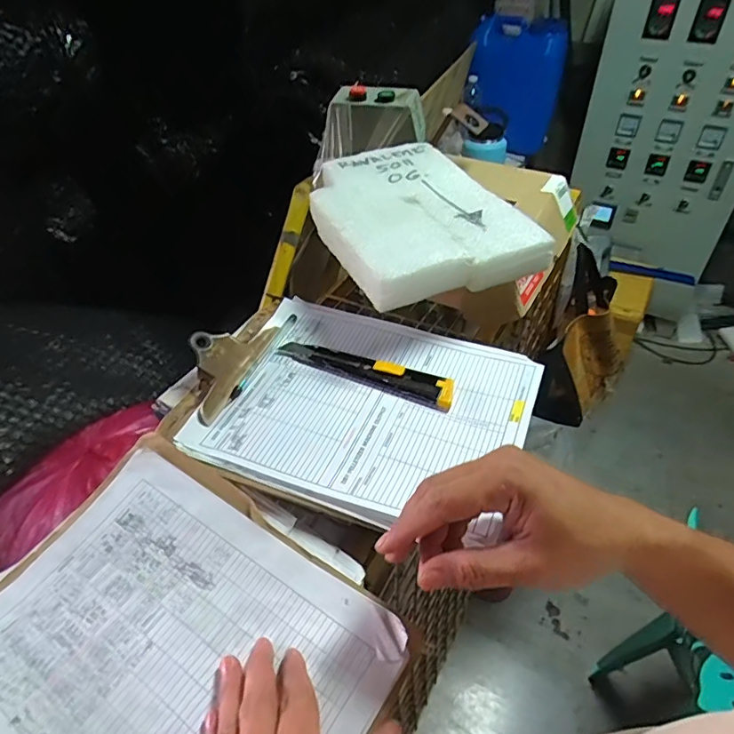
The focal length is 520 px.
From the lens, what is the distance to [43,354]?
126.4 centimetres

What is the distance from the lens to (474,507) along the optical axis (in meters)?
0.312

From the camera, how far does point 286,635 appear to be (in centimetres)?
36.8

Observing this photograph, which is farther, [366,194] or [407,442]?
[366,194]

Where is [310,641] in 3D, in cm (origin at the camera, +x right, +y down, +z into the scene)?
(-3.9, 19.2, 36.5)

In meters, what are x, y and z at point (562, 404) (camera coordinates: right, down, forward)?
(0.385, 0.074, 1.024)

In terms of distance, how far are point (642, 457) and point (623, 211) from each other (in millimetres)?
1001

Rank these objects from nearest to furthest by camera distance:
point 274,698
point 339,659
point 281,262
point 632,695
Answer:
point 274,698 → point 339,659 → point 281,262 → point 632,695

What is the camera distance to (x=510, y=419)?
1.560ft

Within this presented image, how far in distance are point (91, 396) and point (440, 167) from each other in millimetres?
1041

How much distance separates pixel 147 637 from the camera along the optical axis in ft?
1.211

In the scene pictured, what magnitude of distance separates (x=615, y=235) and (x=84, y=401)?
208.5cm

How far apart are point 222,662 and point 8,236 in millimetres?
1617

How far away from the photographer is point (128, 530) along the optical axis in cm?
42.5

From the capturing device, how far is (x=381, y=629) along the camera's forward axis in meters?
0.365

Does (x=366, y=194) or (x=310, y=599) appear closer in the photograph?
(x=310, y=599)

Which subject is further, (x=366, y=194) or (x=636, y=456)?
(x=636, y=456)

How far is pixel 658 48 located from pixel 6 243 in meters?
2.097

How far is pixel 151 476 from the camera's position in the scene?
1.477ft

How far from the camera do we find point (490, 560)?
1.008 feet

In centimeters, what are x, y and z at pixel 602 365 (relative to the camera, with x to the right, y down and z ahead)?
(46.1, -0.3, 102.4)

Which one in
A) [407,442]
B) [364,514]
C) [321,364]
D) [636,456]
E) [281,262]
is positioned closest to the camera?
[364,514]

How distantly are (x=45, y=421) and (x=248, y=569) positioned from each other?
3.338 feet
